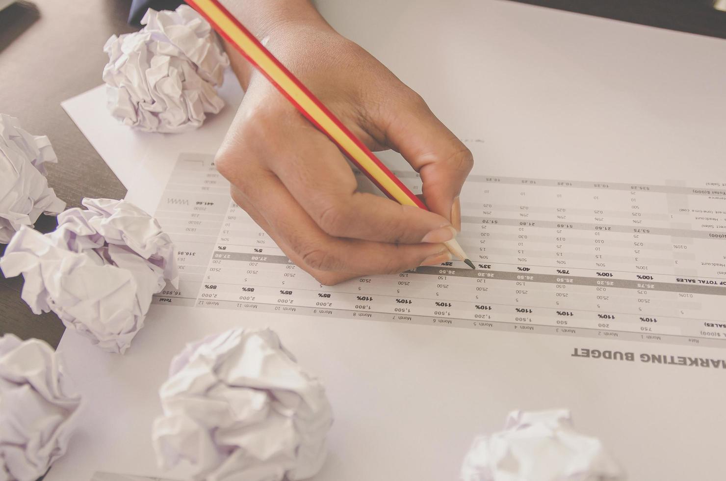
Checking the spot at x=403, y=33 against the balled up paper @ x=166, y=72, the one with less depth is the balled up paper @ x=166, y=72.
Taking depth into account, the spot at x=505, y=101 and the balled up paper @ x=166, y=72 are 179 mm apart.
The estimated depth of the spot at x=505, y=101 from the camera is 442 mm.
